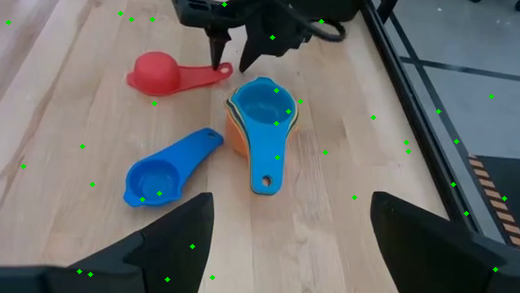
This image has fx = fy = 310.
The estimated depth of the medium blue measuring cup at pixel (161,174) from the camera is 0.320 m.
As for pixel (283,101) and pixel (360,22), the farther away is pixel (360,22).
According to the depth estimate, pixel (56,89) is 0.367 m from the camera.
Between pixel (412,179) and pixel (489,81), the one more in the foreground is pixel (412,179).
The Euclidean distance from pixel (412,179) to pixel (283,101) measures 0.203 m.
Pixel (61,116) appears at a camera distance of 0.346 m.
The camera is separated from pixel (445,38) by 2.475 m.
